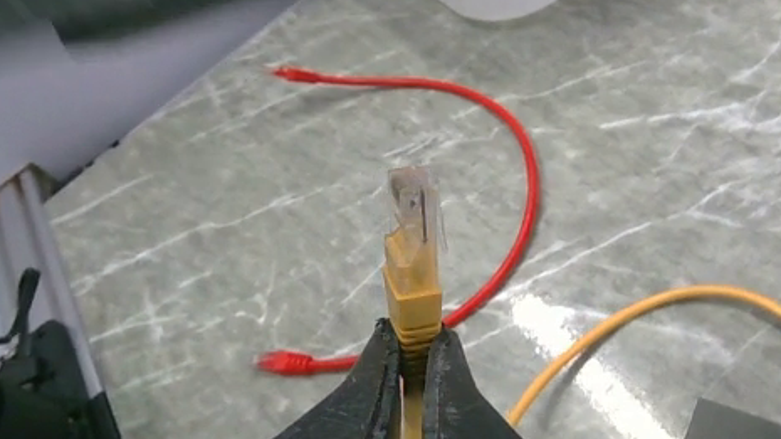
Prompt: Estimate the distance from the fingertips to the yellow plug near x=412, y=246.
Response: 3 centimeters.

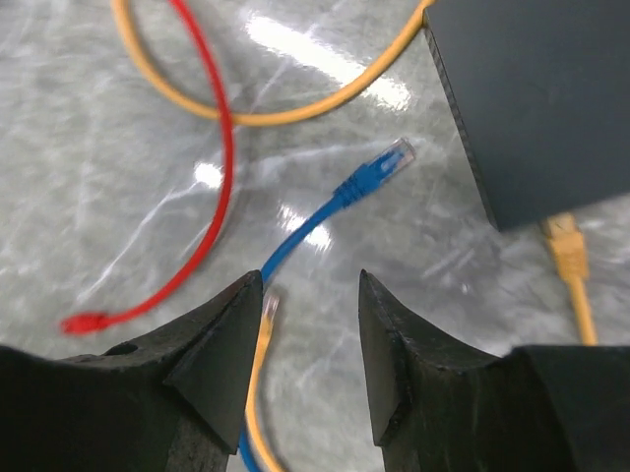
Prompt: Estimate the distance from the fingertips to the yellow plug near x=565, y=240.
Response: 12 centimeters.

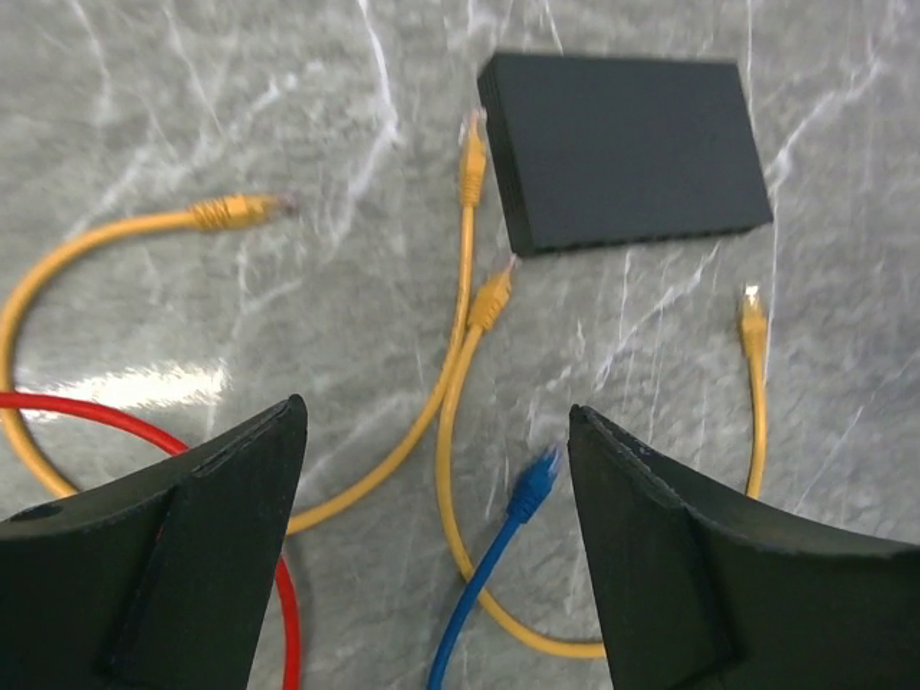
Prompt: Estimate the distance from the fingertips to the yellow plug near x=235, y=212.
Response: 14 centimeters.

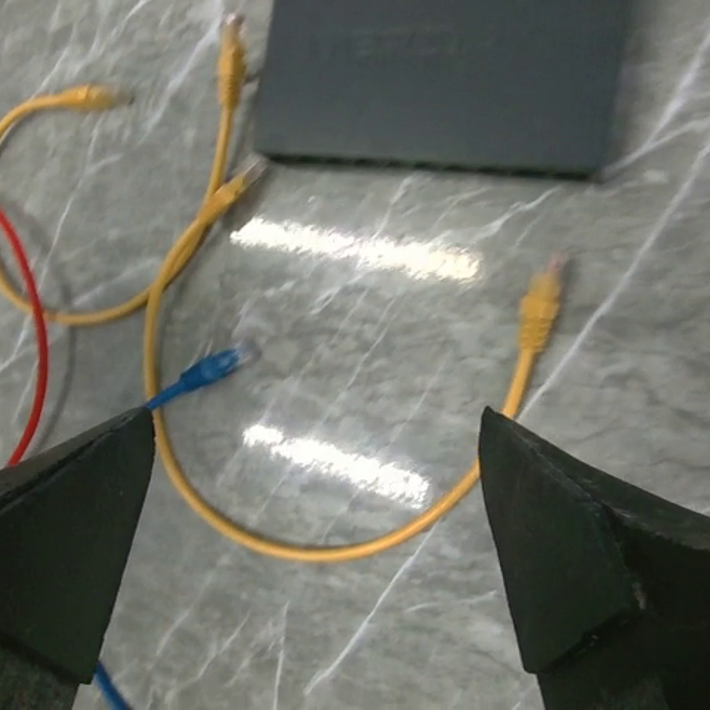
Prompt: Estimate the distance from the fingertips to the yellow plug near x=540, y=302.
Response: 14 centimeters.

